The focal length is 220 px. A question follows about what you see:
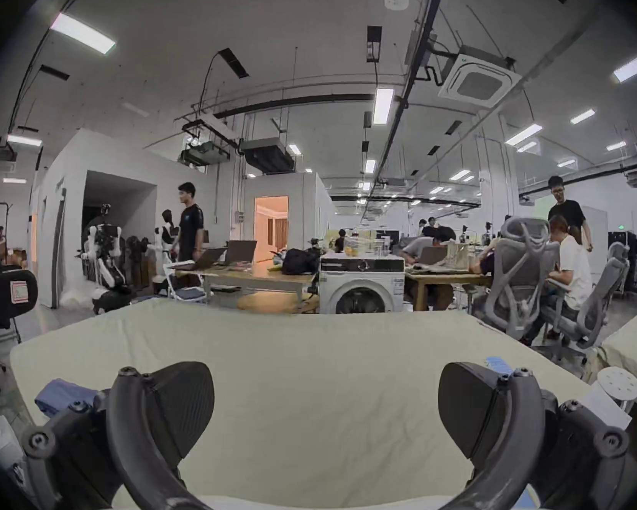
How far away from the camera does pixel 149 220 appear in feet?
13.478

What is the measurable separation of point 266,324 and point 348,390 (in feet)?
1.945

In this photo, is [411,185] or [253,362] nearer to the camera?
[253,362]

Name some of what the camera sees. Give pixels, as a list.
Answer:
- blue cloth (61,394)

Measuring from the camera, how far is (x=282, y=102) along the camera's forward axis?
3603 mm

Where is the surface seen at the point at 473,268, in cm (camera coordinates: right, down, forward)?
(112.1, 9.2, 132.3)

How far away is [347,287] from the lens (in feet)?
4.791

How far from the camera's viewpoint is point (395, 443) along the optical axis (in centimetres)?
29.3

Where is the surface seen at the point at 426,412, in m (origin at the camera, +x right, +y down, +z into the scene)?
(0.240, 0.355, 0.366)

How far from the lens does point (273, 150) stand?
5117mm

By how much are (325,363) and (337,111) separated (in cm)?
721.7

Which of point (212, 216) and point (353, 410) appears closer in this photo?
point (353, 410)

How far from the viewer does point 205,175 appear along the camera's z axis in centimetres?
572.1

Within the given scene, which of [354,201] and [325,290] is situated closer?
[325,290]

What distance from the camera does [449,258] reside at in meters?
1.456

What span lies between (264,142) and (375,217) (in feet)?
16.192

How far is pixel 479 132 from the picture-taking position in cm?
489.1

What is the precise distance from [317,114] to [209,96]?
3.388m
